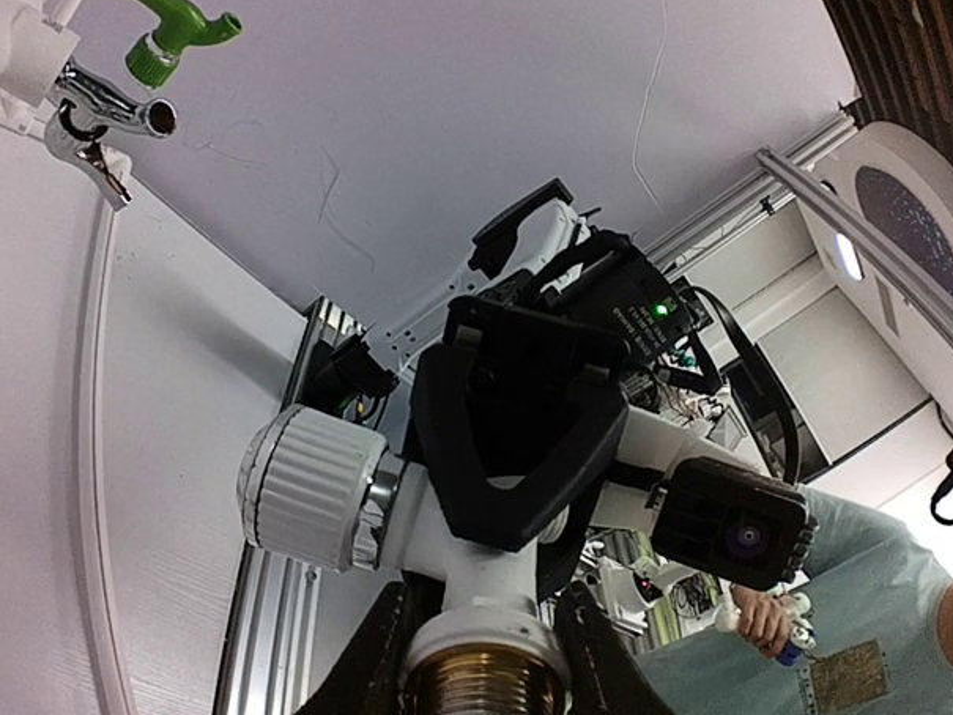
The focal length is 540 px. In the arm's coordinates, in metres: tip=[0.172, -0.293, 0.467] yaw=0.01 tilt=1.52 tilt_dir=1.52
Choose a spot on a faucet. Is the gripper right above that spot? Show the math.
Faucet: pixel (92, 107)
Going straight down, the gripper lands: below the picture
Gap right in the picture: about -0.188 m
Gap up in the picture: about 0.160 m
Picture right, in the arm's axes = (cos(yaw), sin(yaw)) = (cos(0.01), sin(0.01)) = (1.000, 0.010)
Picture up, in the arm's axes = (-sin(yaw), cos(yaw)) = (-0.010, 1.000)
Move = gap right * picture right + gap up * picture up = -0.188 * (1.000, 0.010) + 0.160 * (-0.010, 1.000) = (-0.190, 0.158) m
New position = tip + move = (0.172, -0.293) + (-0.190, 0.158) = (-0.018, -0.135) m
Distance to move = sqrt((-0.190)^2 + 0.158^2) = 0.247 m
Lined up (within 0.02 m)? 0.247 >= 0.02, so no
